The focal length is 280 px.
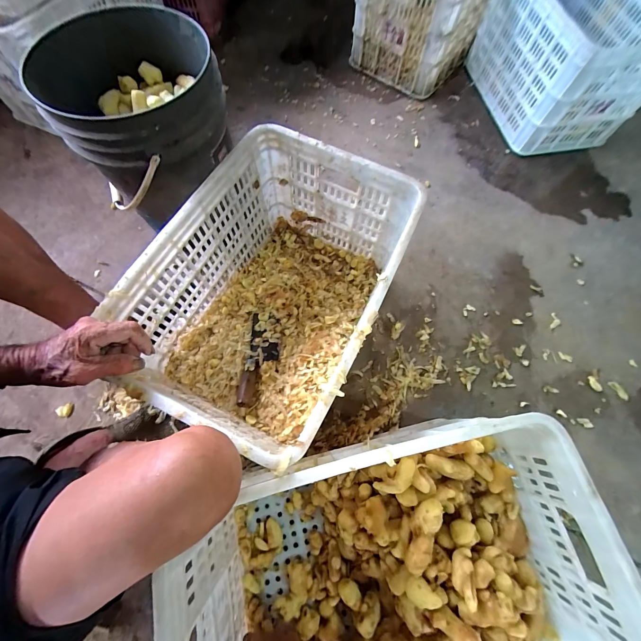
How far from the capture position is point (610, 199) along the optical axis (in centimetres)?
88.2

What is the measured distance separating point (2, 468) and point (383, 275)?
48.9cm

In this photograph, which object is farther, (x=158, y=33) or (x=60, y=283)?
(x=158, y=33)

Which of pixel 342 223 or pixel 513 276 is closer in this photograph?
pixel 342 223

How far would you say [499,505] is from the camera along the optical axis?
0.462 m

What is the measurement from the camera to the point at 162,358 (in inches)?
22.49

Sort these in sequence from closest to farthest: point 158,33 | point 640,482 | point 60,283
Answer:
point 60,283, point 158,33, point 640,482

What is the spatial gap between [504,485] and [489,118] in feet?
3.775

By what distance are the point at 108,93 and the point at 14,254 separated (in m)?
0.415

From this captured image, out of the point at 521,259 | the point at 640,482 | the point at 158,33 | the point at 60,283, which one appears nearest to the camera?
the point at 60,283

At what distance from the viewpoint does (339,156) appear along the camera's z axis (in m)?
0.523

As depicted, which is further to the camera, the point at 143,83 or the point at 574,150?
the point at 574,150

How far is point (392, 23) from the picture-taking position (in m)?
0.879

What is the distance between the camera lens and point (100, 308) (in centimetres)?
40.8

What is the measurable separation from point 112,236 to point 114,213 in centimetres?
7.6

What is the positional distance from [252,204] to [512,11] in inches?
40.79

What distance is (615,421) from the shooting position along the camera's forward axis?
0.656 meters

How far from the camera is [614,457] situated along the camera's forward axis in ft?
2.054

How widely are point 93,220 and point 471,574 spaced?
3.863 ft

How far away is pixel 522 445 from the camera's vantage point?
0.437 metres

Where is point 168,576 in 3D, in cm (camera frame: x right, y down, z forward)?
(-16.5, 27.9, 30.6)

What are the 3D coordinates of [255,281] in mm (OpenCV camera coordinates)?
(-156, -93, 679)

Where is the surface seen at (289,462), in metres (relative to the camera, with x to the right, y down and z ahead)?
(-0.037, 0.171, 0.338)
